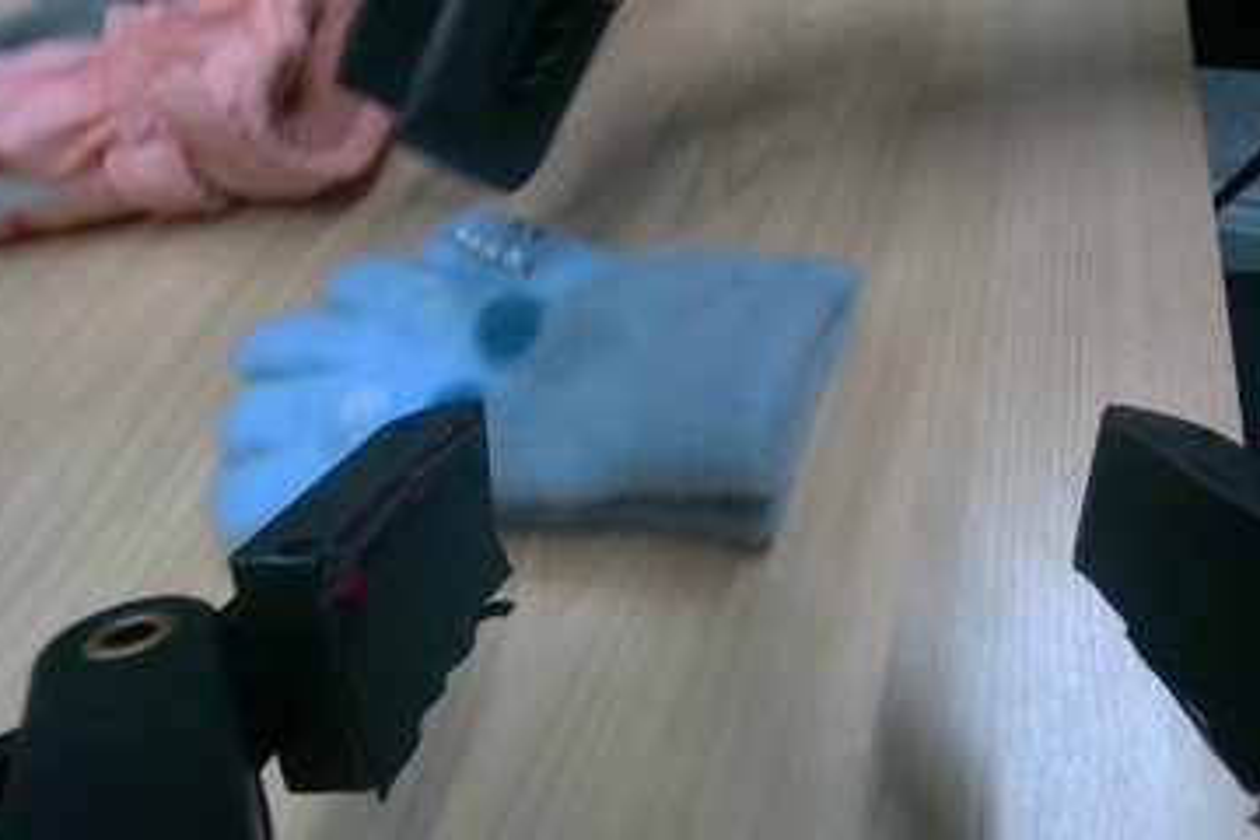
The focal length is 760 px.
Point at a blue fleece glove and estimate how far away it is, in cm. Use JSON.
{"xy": [642, 358], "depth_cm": 16.1}
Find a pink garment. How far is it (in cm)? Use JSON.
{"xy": [183, 117], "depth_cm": 19.1}
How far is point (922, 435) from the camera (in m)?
0.164
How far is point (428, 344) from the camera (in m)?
0.164
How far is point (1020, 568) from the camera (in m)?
0.145
